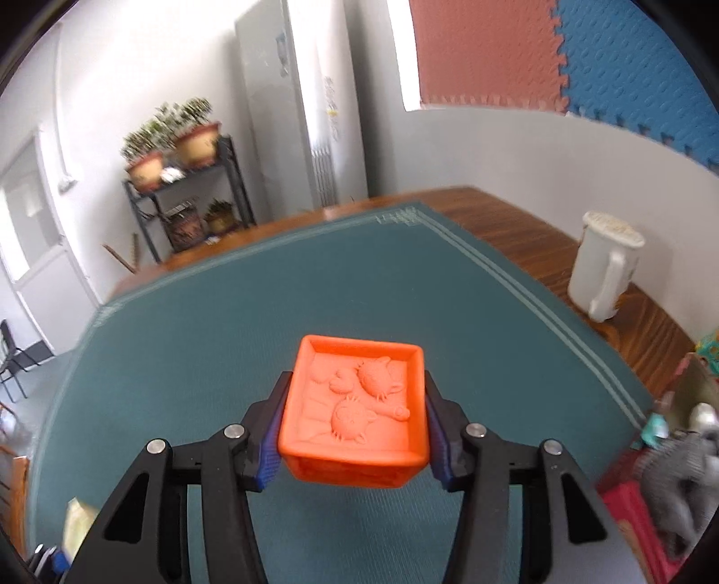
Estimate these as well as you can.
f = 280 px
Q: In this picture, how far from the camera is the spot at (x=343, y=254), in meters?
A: 0.409 meters
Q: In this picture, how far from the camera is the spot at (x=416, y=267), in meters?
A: 0.352 meters
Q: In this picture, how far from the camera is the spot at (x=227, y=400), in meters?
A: 0.227 meters
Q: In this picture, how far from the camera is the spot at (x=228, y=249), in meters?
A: 0.513 meters
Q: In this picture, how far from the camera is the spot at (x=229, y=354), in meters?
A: 0.276 meters
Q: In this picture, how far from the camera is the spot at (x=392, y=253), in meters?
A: 0.393 meters
